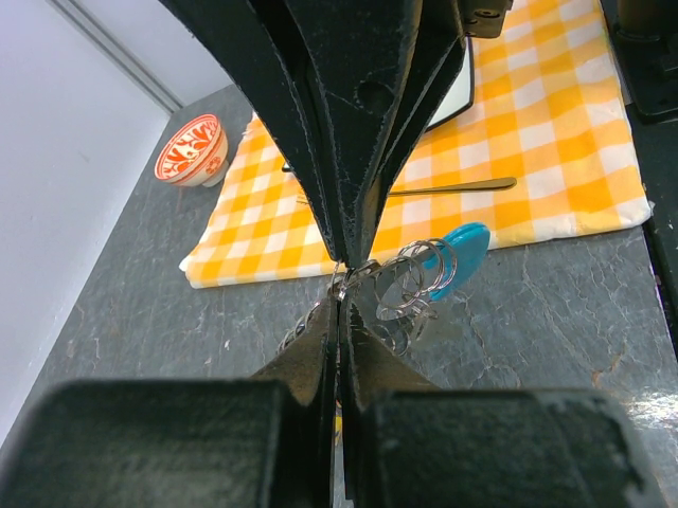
Prompt: What's the depth of point (468, 199) in this frame?
Response: 34.2 cm.

Prompt: what depth is point (55, 329) at
Response: 60.0 cm.

Prompt: Guess how far point (560, 233) is from the lens.
Response: 28.4 cm.

Prompt: distance from point (468, 199) to point (164, 18)?
Response: 65.6 cm.

